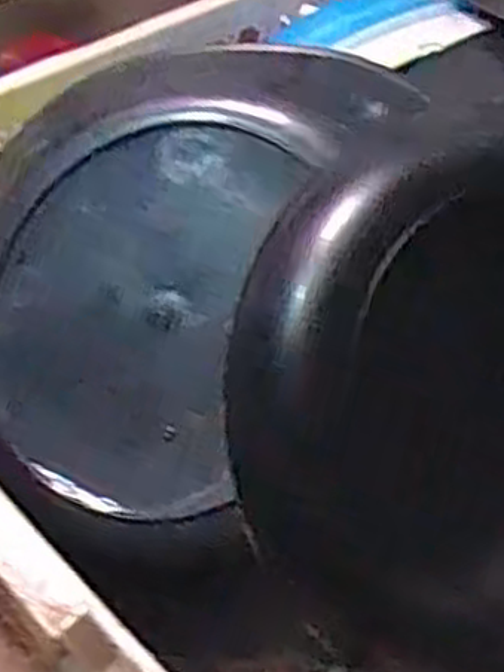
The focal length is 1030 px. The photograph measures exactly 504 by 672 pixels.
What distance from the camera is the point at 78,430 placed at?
0.391m

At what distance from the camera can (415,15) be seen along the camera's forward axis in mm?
496

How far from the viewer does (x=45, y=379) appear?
15.90 inches

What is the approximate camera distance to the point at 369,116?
0.401 metres

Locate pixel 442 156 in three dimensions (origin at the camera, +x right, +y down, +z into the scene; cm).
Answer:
(7.3, -6.9, 39.0)

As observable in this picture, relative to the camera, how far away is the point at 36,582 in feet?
0.948

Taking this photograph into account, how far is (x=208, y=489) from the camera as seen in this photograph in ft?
1.228

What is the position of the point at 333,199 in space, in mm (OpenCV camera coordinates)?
(32, -53, 398)

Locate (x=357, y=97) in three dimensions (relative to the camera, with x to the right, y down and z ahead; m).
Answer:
(0.042, -0.095, 0.405)

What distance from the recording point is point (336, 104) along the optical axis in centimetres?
40.6

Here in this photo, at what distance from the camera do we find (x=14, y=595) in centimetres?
28.9

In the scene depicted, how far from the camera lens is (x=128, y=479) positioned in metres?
0.380
